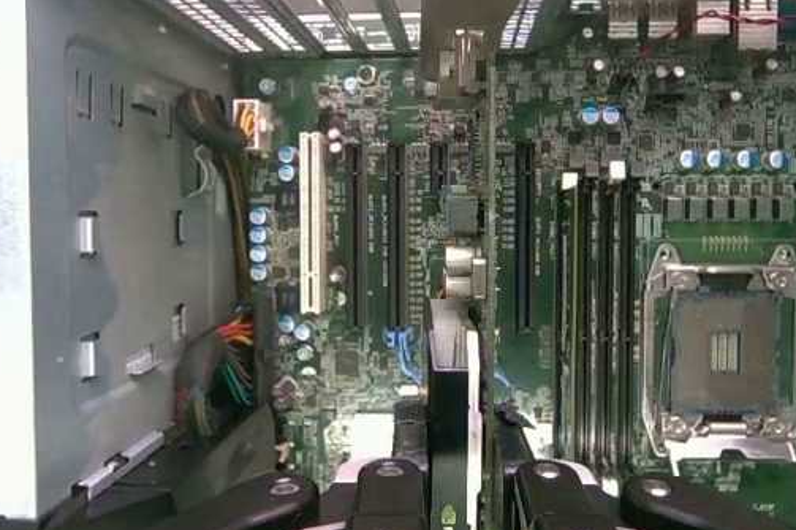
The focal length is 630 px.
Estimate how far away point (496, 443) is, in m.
0.132
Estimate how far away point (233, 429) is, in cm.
25.1
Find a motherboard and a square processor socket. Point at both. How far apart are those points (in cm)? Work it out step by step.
Motherboard: pixel (703, 255), depth ≈ 29.7 cm
Square processor socket: pixel (723, 334), depth ≈ 29.6 cm
Offset in the image plane ≈ 3.9 cm
Depth offset = 29.7 - 29.6 = 0.1 cm
Straight-line distance = sqrt(offset in the image plane^2 + depth offset^2) = sqrt(3.9^2 + 0.1^2) = 3.9 cm
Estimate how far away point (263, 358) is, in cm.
29.4
